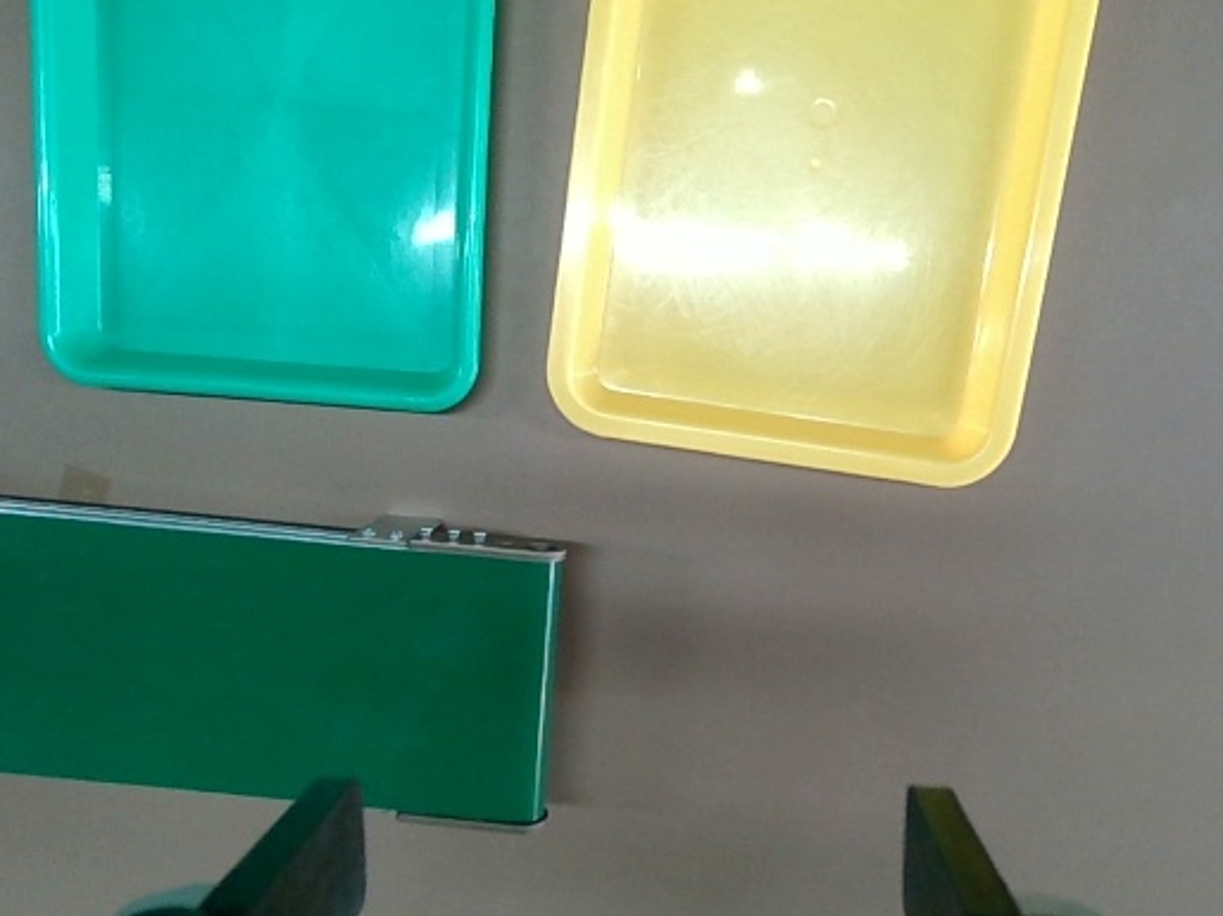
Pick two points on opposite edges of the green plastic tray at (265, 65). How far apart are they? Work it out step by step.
Physical size ≈ 25.1 cm
Edge pixels: (39, 154), (486, 154)
Size in the image = 486 - 39 = 447 px
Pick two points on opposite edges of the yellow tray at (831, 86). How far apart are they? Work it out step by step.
Physical size ≈ 26.2 cm
Edge pixels: (577, 136), (1059, 196)
Size in the image = sqrt((1059 - 577)^2 + (196 - 136)^2) = 486 px
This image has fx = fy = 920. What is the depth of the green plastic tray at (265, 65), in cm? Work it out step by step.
Distance from the camera = focal length * physical size / size in the image = 920 * 25.1 / 447 = 51.7 cm
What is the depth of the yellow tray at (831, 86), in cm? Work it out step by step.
Distance from the camera = focal length * physical size / size in the image = 920 * 26.2 / 486 = 49.6 cm
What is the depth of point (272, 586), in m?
0.490
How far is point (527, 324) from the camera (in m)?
0.538
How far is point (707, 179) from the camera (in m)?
0.523
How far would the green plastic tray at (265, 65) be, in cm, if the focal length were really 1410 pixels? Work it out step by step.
Distance from the camera = focal length * physical size / size in the image = 1410 * 25.1 / 447 = 79.2 cm
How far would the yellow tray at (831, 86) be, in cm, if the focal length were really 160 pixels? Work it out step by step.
Distance from the camera = focal length * physical size / size in the image = 160 * 26.2 / 486 = 8.6 cm
